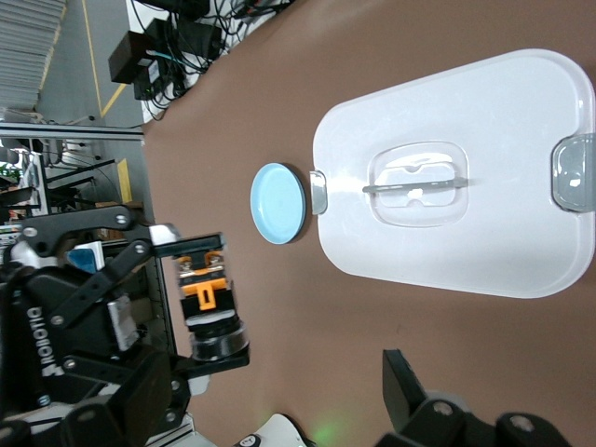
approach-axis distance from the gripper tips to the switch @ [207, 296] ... 1.1 cm
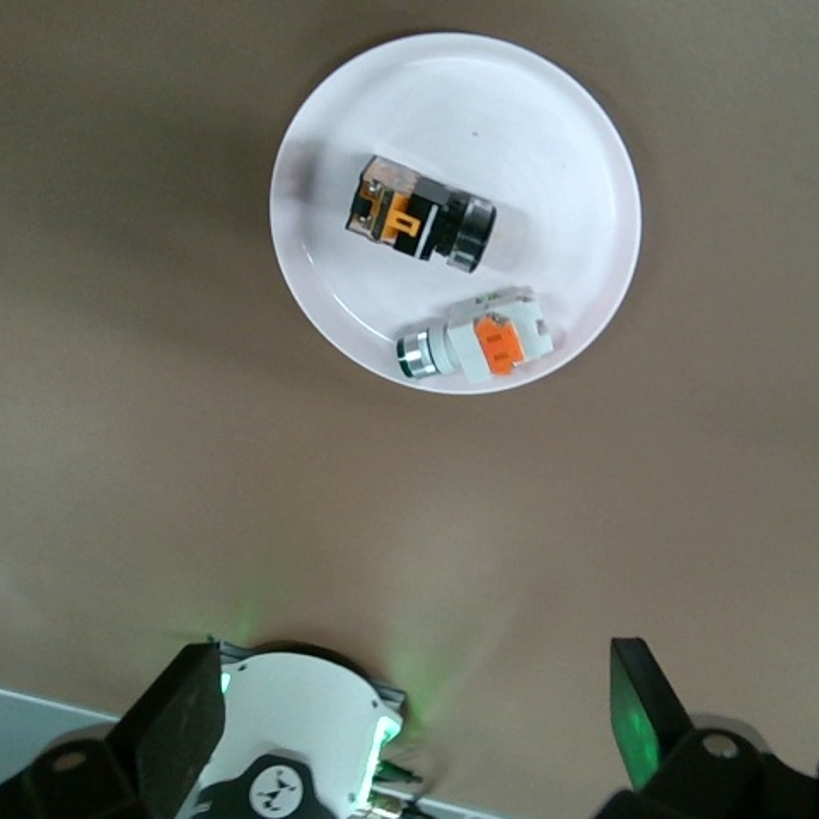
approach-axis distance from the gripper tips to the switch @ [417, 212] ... 15.7 cm
